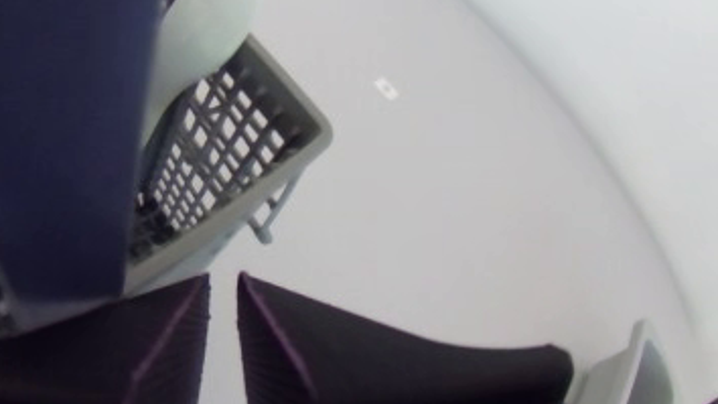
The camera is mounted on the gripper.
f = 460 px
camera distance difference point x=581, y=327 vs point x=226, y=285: 13.9cm.
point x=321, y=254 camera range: 24.2cm.
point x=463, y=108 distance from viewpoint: 38.9cm.
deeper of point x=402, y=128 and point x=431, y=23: Point x=431, y=23.
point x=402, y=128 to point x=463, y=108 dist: 8.9cm.
